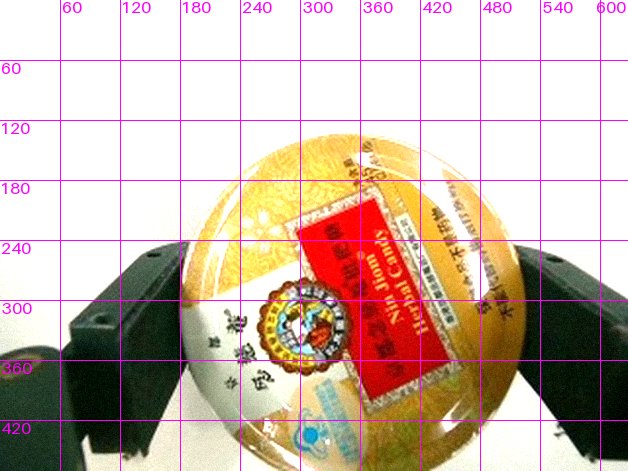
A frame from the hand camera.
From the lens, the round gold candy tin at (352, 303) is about 8 cm away.
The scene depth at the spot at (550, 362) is 8 cm.
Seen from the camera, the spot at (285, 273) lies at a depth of 8 cm.
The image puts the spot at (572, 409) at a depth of 7 cm.
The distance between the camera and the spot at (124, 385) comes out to 7 cm.
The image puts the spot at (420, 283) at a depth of 8 cm.
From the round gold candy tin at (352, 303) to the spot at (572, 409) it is 4 cm.
